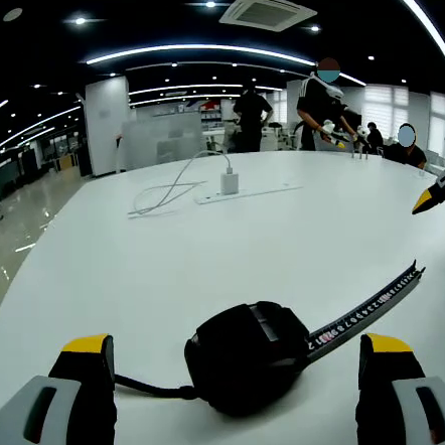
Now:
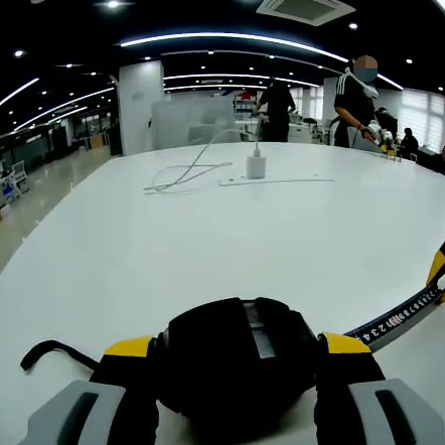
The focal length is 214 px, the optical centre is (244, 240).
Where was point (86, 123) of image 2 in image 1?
[54, 144]
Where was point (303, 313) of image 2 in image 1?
[291, 308]
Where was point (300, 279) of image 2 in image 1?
[283, 283]
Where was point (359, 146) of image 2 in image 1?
[324, 147]
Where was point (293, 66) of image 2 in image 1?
[256, 73]
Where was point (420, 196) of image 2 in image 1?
[387, 192]
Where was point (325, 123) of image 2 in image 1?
[290, 126]
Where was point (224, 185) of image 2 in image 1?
[202, 204]
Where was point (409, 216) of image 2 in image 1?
[376, 214]
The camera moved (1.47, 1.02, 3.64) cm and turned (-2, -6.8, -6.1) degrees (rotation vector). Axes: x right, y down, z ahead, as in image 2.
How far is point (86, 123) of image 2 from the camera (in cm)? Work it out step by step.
Same point in image 1: (54, 144)
Lens distortion: too large to triangulate
Estimated depth ≈ 363.7 cm
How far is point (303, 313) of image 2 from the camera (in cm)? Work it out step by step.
Same point in image 1: (291, 308)
Lens distortion: too large to triangulate
Estimated depth ≈ 18.1 cm
